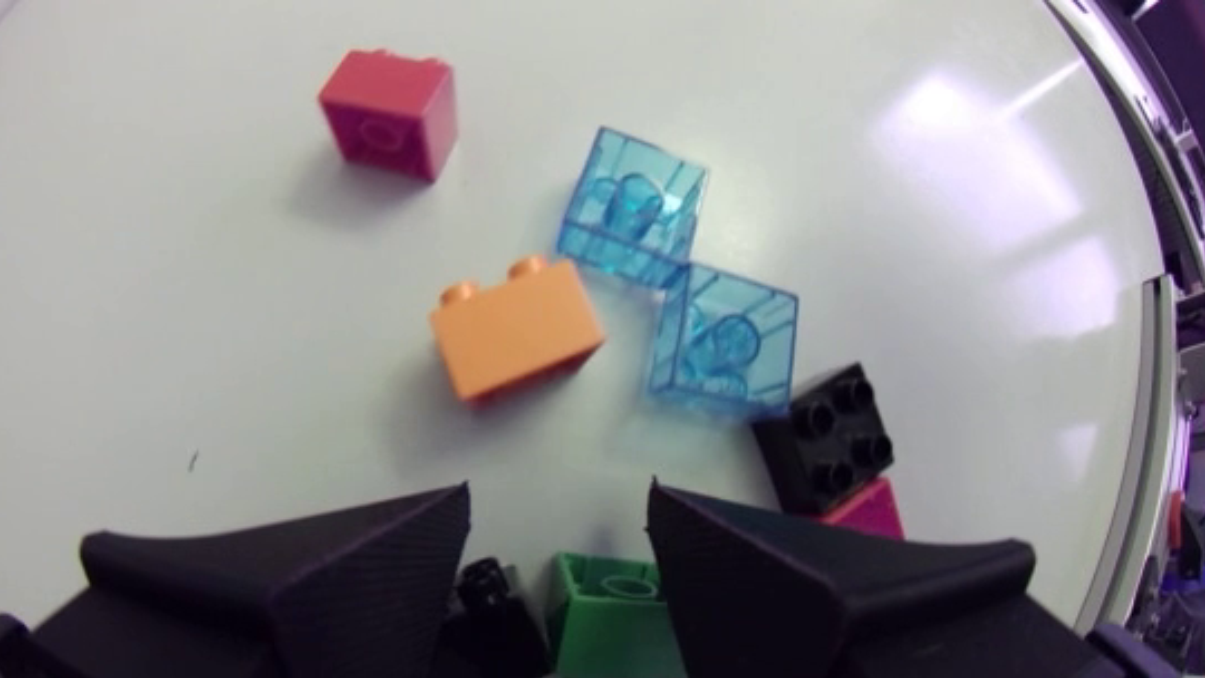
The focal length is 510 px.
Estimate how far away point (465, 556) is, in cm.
12.1
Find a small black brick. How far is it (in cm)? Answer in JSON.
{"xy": [494, 630], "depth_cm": 9.3}
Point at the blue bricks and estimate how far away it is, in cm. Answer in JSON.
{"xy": [632, 201], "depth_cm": 12.1}
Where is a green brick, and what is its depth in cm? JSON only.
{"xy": [612, 614], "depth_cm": 9.1}
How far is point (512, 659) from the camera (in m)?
0.10
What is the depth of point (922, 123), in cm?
17.0
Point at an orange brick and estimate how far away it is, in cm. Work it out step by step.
Location: (514, 328)
Endpoints: (441, 354), (588, 297)
Size in the image = √((588 - 441)² + (354 - 297)²) = 158 px
Physical size ≈ 3.2 cm
Distance from the camera = focal length · physical size / size in the image = 510 · 3.2 / 158 = 10.3 cm
